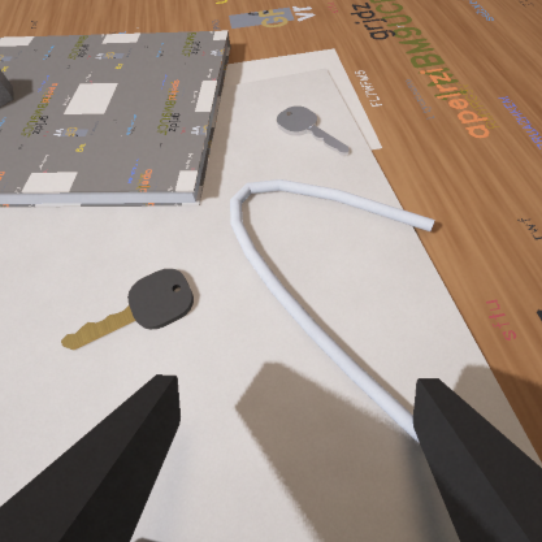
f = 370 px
The key at <142, 308> — depth? No need to be exact.

roughly 16 centimeters

what's the real distance the book at <76, 120> to pixel <480, 382>
No need to be exact.

roughly 25 centimeters

Based on this photo, what's the distance between the key at <142, 308> and pixel <177, 222>? No need to be exact.

roughly 5 centimeters

what is distance of the book at <76, 120> to the camera
No need to be exact.

roughly 22 centimeters

From where this photo was taken, how far away is pixel <299, 229>? No need to be exact.

roughly 18 centimeters

